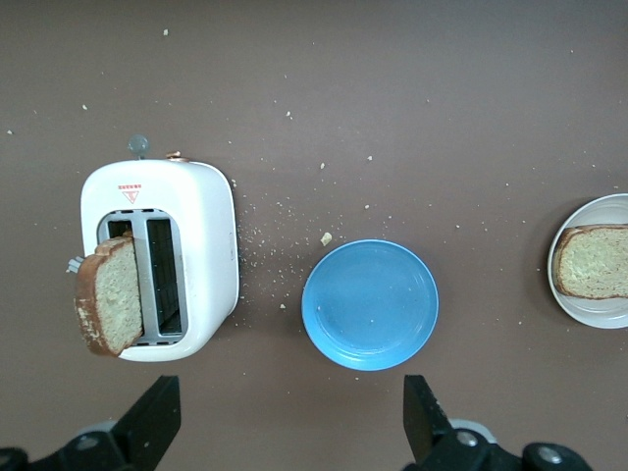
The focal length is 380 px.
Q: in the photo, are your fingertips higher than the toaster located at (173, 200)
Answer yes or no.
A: no
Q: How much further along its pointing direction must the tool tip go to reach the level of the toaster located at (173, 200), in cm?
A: 23.4 centimeters
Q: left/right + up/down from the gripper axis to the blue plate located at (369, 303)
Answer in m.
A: right by 0.087 meters, down by 0.069 meters
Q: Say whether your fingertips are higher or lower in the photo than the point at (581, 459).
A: higher
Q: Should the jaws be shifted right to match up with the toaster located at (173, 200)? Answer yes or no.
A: no
